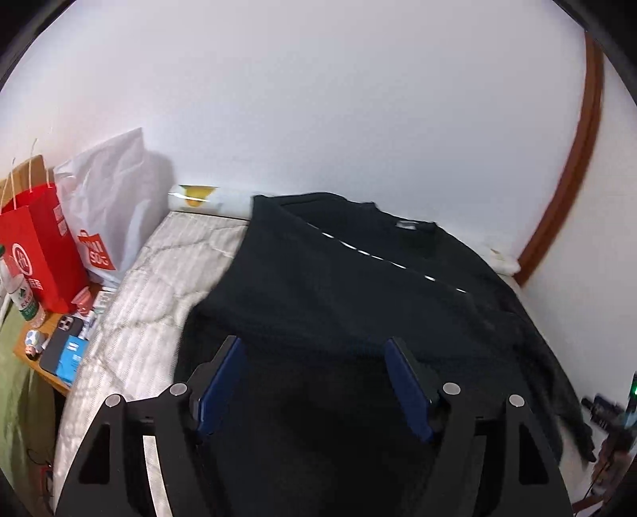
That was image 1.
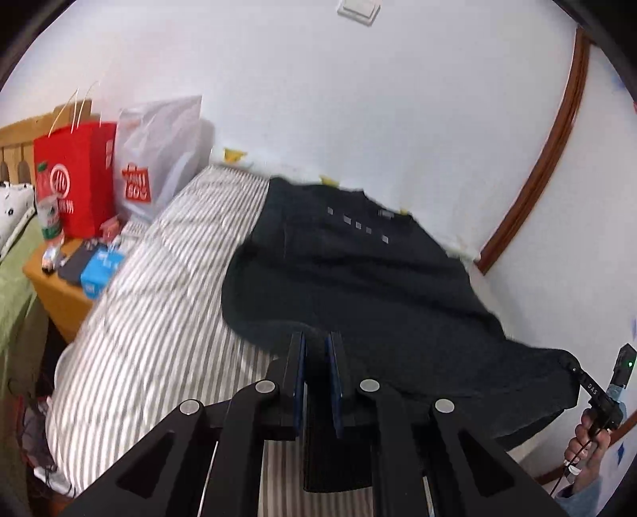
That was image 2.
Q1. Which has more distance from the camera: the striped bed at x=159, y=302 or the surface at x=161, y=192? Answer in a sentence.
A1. It's the surface at x=161, y=192.

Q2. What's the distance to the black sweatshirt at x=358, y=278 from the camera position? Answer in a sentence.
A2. The depth is 34.2cm.

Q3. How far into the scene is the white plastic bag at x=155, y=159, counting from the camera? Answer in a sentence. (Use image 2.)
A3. I'd say 38.7cm.

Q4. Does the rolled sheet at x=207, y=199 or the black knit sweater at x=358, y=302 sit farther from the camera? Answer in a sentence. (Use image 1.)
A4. I'd go with the rolled sheet.

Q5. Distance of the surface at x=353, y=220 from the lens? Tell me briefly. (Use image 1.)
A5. 41.9cm from the camera.

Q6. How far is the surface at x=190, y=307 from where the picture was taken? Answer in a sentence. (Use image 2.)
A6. It's roughly 22.0cm from the lens.

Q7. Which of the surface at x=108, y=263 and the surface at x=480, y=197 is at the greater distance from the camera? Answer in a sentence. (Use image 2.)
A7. The surface at x=480, y=197 sits farther back.

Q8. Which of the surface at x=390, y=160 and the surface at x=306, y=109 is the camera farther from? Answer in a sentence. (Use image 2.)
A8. The surface at x=390, y=160 is deeper.

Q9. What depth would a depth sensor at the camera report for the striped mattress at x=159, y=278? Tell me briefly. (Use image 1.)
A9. Around 27.1cm.

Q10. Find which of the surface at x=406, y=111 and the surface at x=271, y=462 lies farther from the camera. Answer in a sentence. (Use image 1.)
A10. The surface at x=406, y=111 is further away.

